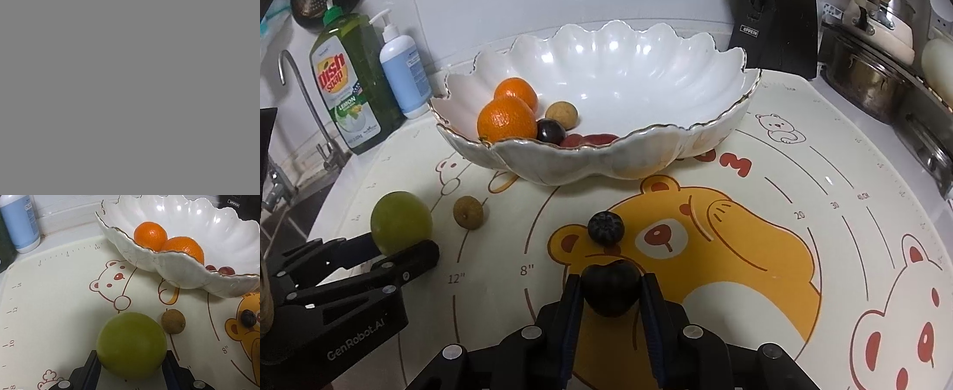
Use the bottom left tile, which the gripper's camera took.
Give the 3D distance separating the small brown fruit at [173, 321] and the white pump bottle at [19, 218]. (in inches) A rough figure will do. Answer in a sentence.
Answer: The actual distance between the small brown fruit at [173, 321] and the white pump bottle at [19, 218] is close to 12 inches.
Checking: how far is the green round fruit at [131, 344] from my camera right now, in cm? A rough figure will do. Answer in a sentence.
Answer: The green round fruit at [131, 344] has a depth from the camera of 9 centimetres.
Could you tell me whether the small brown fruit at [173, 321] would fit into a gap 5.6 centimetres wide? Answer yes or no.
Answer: Yes
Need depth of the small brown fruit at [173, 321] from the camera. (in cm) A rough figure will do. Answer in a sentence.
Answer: The small brown fruit at [173, 321] is at a depth of 14 centimetres.
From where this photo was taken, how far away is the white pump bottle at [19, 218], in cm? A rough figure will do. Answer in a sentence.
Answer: The camera is separated from the white pump bottle at [19, 218] by 19 centimetres.
